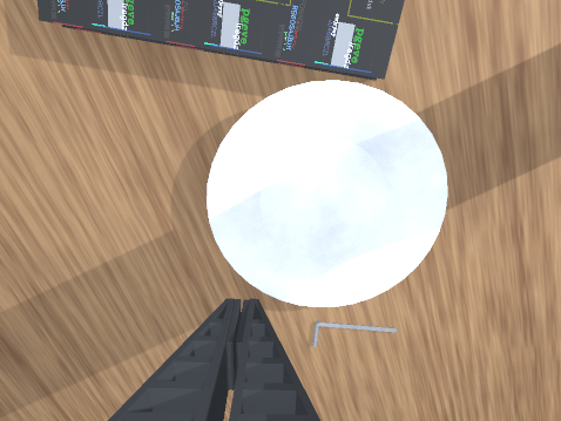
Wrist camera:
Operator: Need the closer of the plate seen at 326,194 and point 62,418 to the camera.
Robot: The plate seen at 326,194
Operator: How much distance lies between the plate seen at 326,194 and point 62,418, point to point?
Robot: ~36.2 cm
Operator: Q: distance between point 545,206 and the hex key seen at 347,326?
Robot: ~17.7 cm
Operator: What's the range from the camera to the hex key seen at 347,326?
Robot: ~27.7 cm
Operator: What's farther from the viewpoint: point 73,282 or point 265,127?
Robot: Point 73,282
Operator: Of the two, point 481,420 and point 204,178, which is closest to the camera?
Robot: Point 204,178
